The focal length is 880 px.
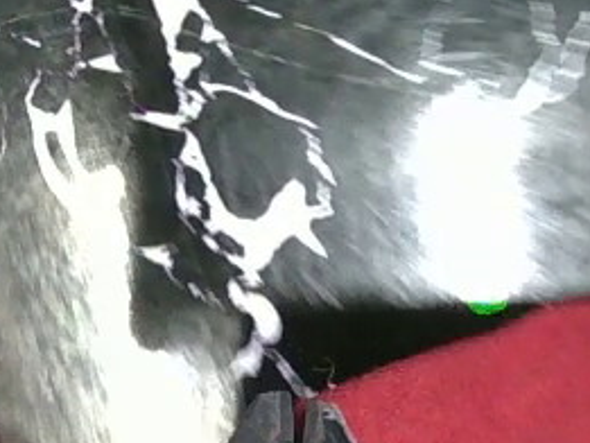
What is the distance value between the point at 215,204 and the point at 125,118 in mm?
23

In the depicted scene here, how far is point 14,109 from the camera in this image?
162mm

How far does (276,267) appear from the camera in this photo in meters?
0.174

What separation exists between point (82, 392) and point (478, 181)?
0.293 feet

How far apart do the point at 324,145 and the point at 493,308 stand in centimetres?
4.9

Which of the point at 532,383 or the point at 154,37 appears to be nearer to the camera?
the point at 154,37

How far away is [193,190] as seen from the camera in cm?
16.8

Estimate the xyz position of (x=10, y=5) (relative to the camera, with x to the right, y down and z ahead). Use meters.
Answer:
(-0.049, -0.037, 0.157)

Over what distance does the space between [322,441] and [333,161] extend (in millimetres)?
66

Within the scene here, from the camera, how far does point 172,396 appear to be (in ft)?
0.587

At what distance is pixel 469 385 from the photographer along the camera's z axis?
0.604 feet

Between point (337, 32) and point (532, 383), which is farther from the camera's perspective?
point (532, 383)

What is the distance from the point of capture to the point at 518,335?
182 mm

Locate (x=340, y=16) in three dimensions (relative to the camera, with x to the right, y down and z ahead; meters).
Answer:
(0.008, -0.036, 0.162)

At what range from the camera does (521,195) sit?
0.174 m

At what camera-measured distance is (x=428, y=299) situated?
7.00 inches

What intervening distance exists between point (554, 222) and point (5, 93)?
0.107 m

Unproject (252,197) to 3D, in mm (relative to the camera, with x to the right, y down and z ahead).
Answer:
(-8, -4, 169)

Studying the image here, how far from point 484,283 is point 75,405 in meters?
0.087

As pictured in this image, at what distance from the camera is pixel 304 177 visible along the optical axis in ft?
0.555
